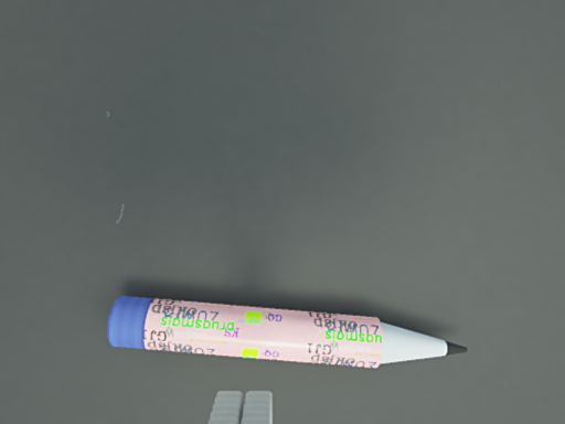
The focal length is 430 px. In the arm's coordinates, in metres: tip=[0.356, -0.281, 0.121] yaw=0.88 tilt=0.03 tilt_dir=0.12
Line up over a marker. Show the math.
Marker: at (266, 334)
Spot straight below the gripper: (251, 355)
Offset right in the picture ≈ 0.006 m
Offset up in the picture ≈ 0.009 m
Picture right, in the arm's axes = (cos(yaw), sin(yaw)) = (cos(0.88), sin(0.88)) = (0.637, 0.771)
Picture up, in the arm's axes = (-sin(yaw), cos(yaw)) = (-0.771, 0.637)
Move = offset right · picture right + offset up · picture up = 0.006 · (0.637, 0.771) + 0.009 · (-0.771, 0.637) = (-0.003, 0.010) m
New position = tip + move = (0.356, -0.281) + (-0.003, 0.010) = (0.353, -0.271) m
Length of the move = √((-0.003)² + 0.010²) = 0.010 m
Lined up before the move (within 0.02 m)? 0.010 < 0.02, so yes
